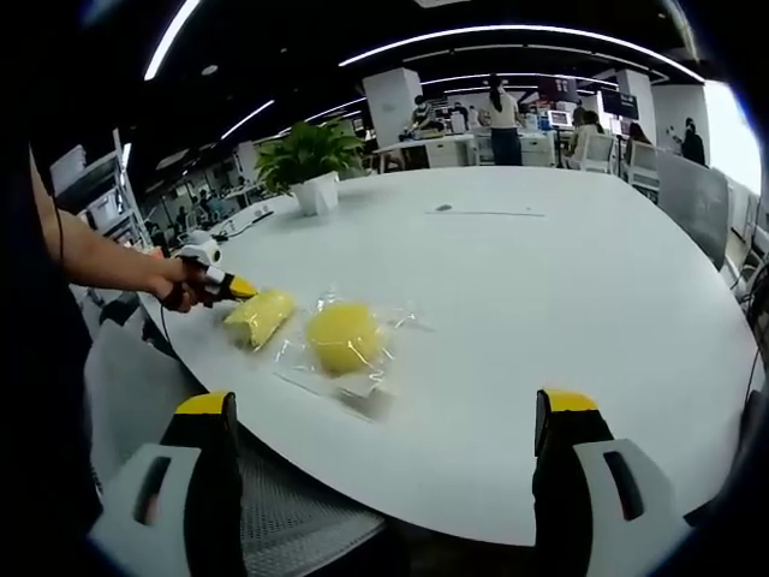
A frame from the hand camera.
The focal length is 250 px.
How wide is the round yellow silicone block at <343, 335>, so I know how far to open the claw? (in millimetres) Answer: 74 millimeters.
the depth at the flatter yellow block at <266, 311>? (in millimetres) Answer: 337 millimeters.
